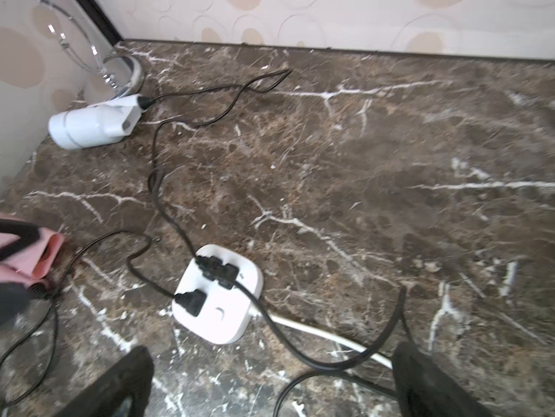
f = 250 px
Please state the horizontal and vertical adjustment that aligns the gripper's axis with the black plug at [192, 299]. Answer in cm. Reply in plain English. The alignment correction needed for the black plug at [192, 299] in the end effector's frame is 9.6 cm left and 12.5 cm down.
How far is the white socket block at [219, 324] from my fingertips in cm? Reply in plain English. From the fingertips, the distance to the white socket block at [219, 324] comes to 21.2 cm.
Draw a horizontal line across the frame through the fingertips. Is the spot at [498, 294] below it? No.
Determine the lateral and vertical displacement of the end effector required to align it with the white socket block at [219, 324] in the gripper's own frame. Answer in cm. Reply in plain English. The sideways and vertical offset from the gripper's axis to the white socket block at [219, 324] is 6.2 cm left and 14.3 cm down.
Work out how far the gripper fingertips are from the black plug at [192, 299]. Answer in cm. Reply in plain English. The straight-line distance between the gripper tips and the black plug at [192, 299] is 22.4 cm.
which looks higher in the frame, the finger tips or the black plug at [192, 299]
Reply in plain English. The black plug at [192, 299] is higher in the frame.
